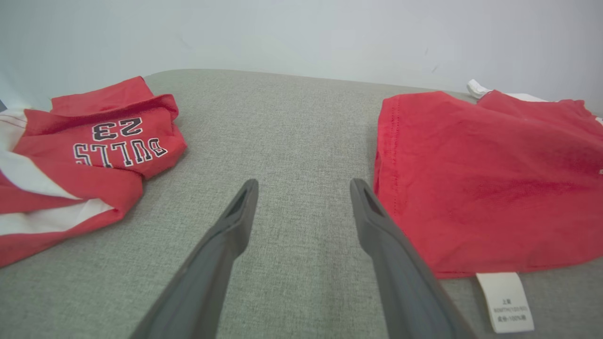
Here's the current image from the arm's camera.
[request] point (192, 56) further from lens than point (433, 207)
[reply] Yep.
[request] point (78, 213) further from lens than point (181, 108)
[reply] Nope.
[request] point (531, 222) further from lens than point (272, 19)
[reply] Nope.
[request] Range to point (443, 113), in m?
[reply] About 0.192 m.
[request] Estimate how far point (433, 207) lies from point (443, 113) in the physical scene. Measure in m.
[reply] About 0.085 m.
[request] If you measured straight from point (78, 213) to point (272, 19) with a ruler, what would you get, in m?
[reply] About 0.506 m.
